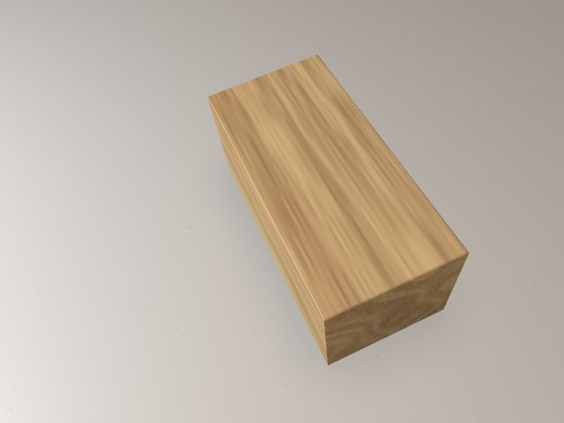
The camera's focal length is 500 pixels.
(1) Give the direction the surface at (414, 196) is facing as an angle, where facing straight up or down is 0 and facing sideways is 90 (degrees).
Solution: 0 degrees.
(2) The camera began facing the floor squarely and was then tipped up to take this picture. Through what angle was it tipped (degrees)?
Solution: 33 degrees.
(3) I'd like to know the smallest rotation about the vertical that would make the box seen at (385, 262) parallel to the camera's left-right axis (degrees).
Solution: 66 degrees.
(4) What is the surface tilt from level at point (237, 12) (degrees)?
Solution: 0 degrees.
